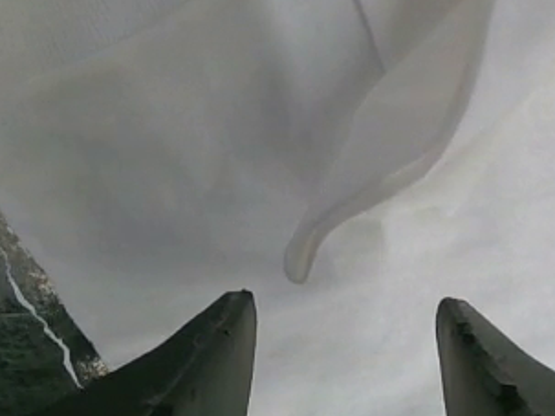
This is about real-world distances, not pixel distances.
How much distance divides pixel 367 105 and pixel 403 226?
3.2 cm

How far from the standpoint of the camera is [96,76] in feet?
0.48

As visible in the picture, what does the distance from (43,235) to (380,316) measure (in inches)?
3.22

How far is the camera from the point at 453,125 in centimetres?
16.4

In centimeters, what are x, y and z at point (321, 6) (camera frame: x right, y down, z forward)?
(0.9, -4.2, 14.9)

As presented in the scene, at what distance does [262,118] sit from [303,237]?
0.03m

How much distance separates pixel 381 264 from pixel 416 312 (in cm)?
1.8

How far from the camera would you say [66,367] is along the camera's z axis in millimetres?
169

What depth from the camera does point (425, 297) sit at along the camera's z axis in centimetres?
18.1

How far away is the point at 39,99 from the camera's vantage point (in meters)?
0.15

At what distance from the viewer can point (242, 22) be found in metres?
0.15

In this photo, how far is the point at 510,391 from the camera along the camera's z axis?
0.301 feet

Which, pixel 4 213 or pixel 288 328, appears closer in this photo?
pixel 4 213

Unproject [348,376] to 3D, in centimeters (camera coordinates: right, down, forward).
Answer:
(1.9, 4.4, 18.5)

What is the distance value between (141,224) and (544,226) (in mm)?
101

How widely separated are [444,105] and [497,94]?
0.01 m

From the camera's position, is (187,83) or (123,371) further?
(187,83)

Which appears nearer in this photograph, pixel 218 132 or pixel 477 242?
pixel 218 132

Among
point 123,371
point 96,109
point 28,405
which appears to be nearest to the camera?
point 123,371

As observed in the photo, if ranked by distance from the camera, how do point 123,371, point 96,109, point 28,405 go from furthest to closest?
point 28,405
point 96,109
point 123,371

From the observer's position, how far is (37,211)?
0.507 ft

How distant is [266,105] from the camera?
15.4 cm

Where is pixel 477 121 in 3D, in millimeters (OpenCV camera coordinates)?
(47, -20, 165)
